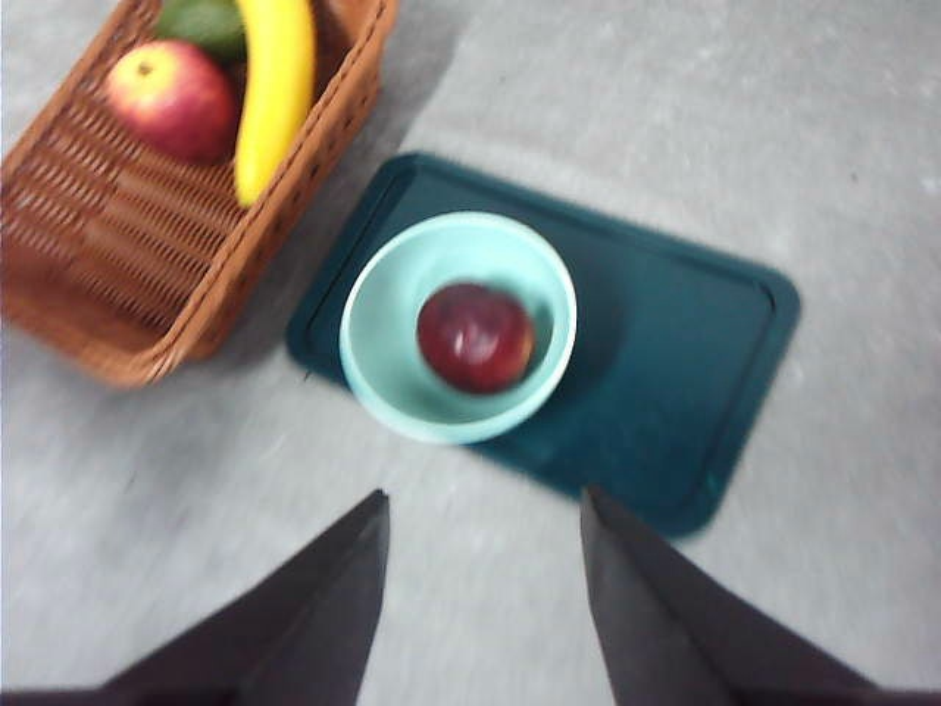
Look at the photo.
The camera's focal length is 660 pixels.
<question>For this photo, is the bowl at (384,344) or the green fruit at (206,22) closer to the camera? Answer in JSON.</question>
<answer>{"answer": "bowl"}</answer>
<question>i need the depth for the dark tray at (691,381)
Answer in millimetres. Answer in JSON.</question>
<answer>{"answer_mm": 356}</answer>
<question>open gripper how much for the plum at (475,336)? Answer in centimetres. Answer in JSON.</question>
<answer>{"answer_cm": 6.0}</answer>
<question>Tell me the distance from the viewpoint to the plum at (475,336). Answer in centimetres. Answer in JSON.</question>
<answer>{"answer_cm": 32.6}</answer>
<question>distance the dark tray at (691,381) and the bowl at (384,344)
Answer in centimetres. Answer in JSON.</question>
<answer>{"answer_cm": 16.7}</answer>
